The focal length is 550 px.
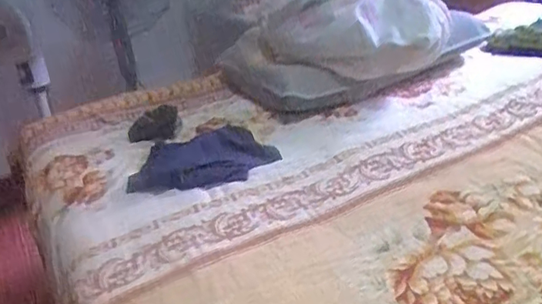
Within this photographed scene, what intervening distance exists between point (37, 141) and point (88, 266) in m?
0.589

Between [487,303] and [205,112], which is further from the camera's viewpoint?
[205,112]

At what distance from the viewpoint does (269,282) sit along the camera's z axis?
773 millimetres

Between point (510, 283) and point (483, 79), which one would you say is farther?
point (483, 79)

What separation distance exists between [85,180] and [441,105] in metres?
0.828

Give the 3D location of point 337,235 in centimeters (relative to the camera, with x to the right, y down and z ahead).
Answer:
(10.5, 13.3, 86.9)

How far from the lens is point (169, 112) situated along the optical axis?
4.471 feet

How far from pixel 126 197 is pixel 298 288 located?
399 millimetres

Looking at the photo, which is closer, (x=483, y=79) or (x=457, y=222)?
(x=457, y=222)

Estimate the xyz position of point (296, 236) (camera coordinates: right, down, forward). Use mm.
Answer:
(41, 136, 883)

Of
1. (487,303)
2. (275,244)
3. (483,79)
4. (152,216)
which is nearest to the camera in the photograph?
(487,303)

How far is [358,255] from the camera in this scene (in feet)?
2.683

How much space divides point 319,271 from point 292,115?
563 millimetres

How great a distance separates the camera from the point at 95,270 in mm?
837

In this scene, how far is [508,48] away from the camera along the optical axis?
1.560 meters

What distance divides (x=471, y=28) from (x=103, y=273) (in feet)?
3.532

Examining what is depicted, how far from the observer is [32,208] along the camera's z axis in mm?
1086

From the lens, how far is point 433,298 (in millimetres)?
738

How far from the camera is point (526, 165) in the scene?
1.003m

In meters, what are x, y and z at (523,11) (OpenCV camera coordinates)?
(0.891, -0.494, 1.950)

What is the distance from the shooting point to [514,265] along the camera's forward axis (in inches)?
30.55

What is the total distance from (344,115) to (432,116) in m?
0.202

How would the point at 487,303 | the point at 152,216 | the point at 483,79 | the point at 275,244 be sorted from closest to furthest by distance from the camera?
the point at 487,303
the point at 275,244
the point at 152,216
the point at 483,79
